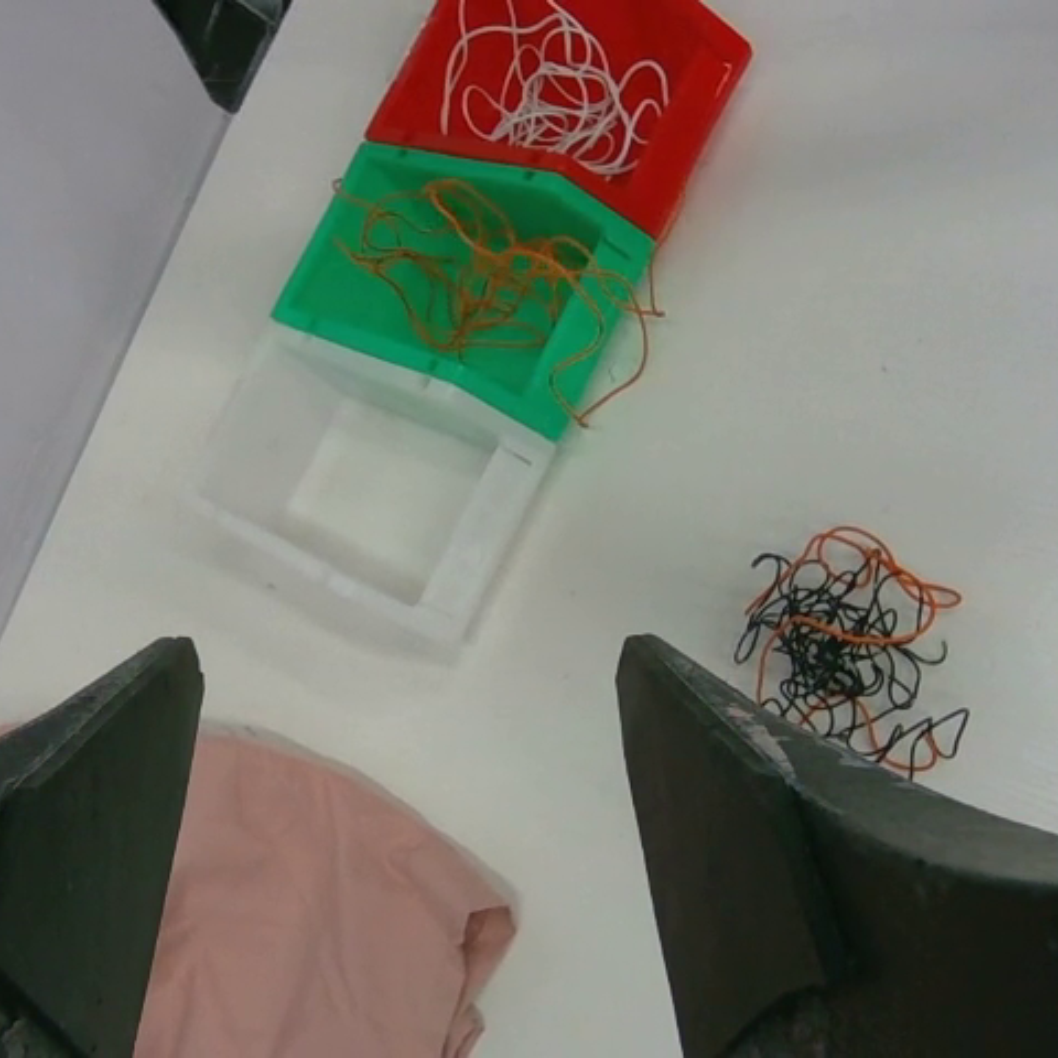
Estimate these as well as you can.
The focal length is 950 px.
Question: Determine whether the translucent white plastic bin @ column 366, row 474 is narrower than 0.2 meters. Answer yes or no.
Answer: Yes.

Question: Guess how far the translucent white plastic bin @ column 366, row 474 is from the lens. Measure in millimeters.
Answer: Looking through the camera, the translucent white plastic bin @ column 366, row 474 is about 588 millimeters away.

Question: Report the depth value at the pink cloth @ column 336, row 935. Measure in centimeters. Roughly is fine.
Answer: The pink cloth @ column 336, row 935 has a depth from the camera of 49 centimeters.

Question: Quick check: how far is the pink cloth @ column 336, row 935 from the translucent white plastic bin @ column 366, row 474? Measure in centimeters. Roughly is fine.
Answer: The straight-line distance between the pink cloth @ column 336, row 935 and the translucent white plastic bin @ column 366, row 474 is 26 centimeters.

